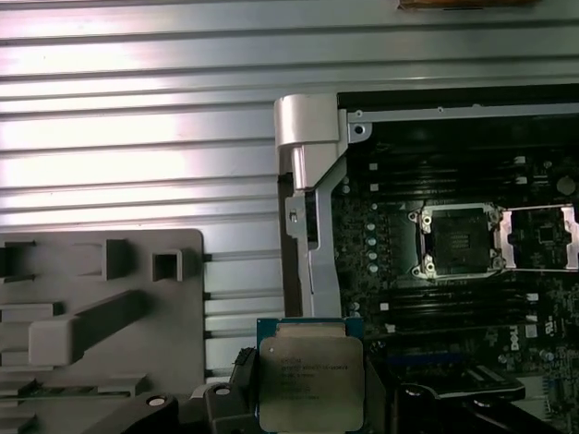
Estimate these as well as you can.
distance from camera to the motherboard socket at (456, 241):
14.5in
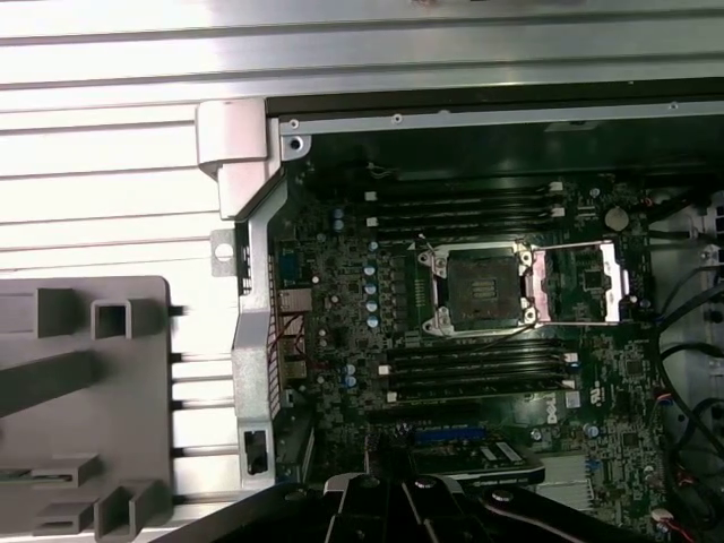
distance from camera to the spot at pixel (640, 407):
14.4in
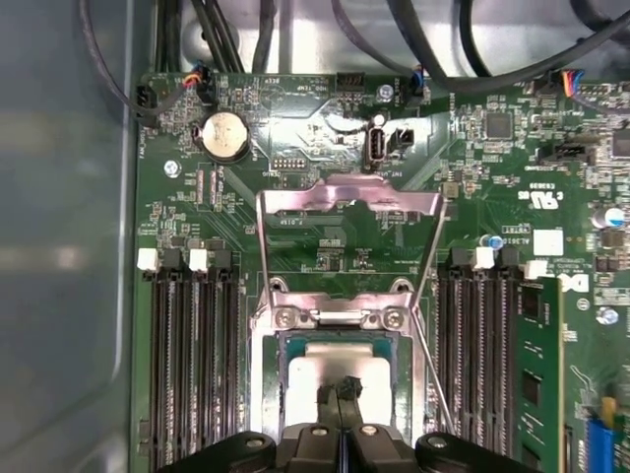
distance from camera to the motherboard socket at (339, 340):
6.6in
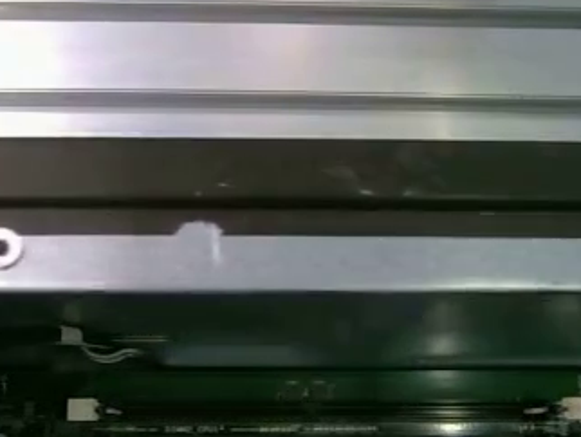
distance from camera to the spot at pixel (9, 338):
6.5in
